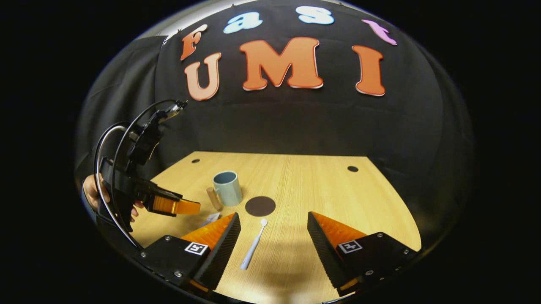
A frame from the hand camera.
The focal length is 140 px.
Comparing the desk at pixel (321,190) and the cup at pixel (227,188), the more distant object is the desk.
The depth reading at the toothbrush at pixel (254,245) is 22.4 centimeters.
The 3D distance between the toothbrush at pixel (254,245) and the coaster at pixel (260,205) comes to 13.5 centimeters.
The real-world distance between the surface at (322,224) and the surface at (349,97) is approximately 57.7 centimeters.
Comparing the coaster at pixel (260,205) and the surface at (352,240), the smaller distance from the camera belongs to the surface at (352,240).
